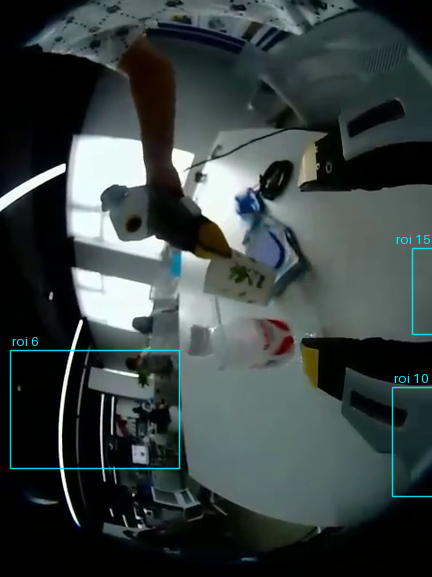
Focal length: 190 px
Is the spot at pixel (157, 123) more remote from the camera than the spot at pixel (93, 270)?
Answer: no
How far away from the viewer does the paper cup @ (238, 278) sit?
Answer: Estimated at 22.4 centimetres.
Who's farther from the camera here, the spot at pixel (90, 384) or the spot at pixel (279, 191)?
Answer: The spot at pixel (90, 384), it's more distant.
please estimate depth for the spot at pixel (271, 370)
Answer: The spot at pixel (271, 370) sits about 30.0 centimetres away.
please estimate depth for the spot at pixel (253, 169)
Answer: Its depth is about 56.7 centimetres.
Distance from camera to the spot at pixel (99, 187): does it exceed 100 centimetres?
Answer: yes
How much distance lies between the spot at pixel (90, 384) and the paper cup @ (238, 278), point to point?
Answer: About 601.7 centimetres.
